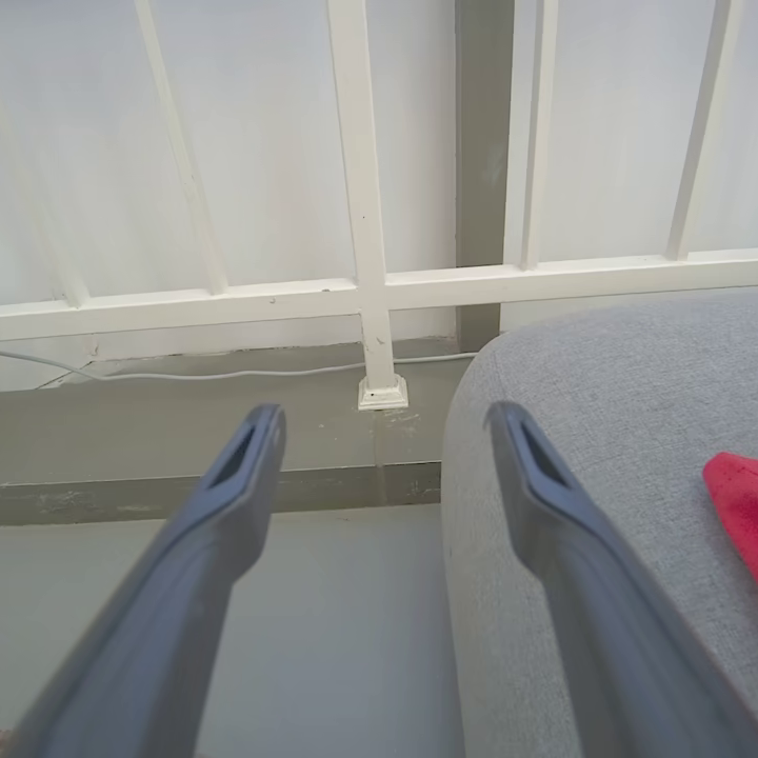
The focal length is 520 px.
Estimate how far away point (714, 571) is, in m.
0.191
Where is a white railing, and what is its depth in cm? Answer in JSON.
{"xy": [380, 293], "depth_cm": 67.2}
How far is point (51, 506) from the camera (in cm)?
69.5
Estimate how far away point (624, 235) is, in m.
0.852
